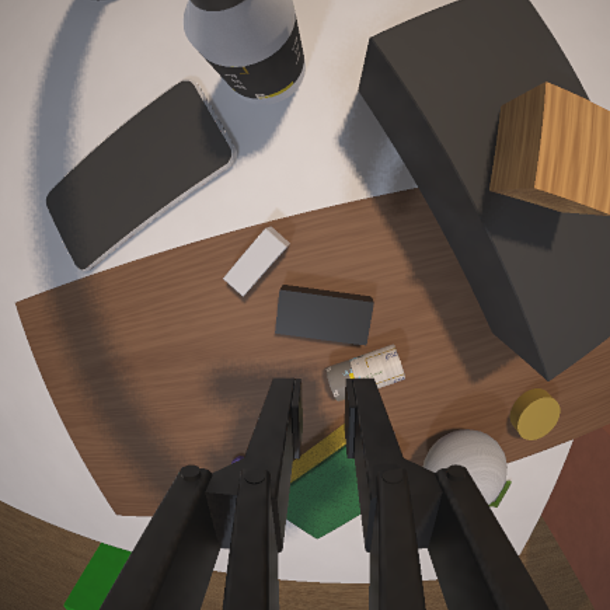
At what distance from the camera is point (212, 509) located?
0.077 metres

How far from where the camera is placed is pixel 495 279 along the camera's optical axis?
0.182 metres

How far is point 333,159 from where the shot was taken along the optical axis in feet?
0.769

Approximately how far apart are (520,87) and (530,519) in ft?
1.311

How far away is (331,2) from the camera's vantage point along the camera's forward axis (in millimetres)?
203

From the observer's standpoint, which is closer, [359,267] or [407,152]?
[407,152]

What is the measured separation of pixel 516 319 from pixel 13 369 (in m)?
0.434

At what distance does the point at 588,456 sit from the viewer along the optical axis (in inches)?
38.66

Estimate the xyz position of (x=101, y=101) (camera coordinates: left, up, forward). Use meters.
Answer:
(0.159, 0.154, 0.232)

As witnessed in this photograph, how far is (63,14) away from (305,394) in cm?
38.9

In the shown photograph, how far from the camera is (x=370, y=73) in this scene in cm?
17.2

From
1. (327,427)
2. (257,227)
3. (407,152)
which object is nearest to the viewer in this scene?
(407,152)

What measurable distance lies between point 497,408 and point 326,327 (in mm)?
161

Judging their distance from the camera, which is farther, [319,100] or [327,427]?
[327,427]

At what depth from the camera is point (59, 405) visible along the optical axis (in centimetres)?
30.5

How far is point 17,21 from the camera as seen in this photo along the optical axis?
21.1cm

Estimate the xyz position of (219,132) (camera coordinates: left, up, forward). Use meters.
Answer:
(0.058, 0.113, 0.227)
